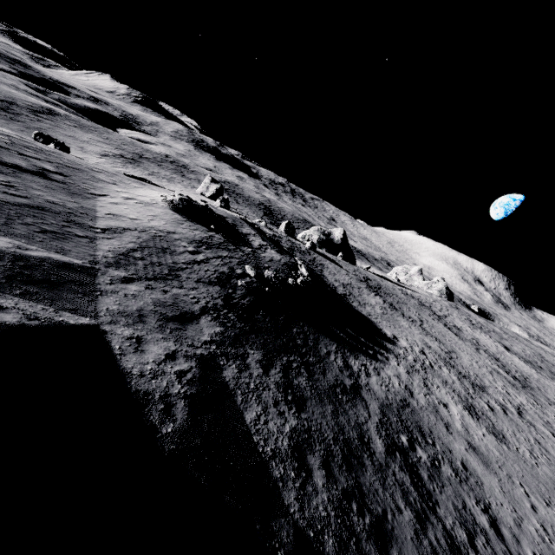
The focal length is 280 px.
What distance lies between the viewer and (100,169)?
2370cm

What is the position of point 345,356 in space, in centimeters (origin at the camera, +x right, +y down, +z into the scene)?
(430, 502, 1755)

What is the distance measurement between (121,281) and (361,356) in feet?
49.6

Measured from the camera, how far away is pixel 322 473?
807 centimetres

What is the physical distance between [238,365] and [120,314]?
450cm

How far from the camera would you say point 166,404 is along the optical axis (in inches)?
261

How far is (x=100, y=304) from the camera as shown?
29.3ft

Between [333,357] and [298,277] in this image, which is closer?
[333,357]

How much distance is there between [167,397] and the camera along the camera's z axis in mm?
6887

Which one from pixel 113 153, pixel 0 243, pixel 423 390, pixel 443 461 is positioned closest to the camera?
pixel 0 243

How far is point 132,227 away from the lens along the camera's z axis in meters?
15.3

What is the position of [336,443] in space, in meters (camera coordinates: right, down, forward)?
(2.05, 5.83, 9.74)

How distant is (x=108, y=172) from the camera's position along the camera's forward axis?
2453 cm

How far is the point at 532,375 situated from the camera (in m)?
41.9

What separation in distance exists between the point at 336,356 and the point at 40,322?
563 inches

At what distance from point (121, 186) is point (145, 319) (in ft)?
54.7

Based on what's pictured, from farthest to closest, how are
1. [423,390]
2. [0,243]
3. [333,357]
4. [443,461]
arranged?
1. [423,390]
2. [333,357]
3. [443,461]
4. [0,243]

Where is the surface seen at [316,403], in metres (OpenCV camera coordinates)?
(1.56, 5.11, 11.24)

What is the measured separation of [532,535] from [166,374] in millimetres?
15994

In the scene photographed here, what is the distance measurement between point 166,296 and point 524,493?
19737 millimetres

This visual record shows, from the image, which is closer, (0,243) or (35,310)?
(35,310)

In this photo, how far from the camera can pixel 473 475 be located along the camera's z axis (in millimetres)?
13055

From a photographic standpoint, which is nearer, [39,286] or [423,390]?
[39,286]
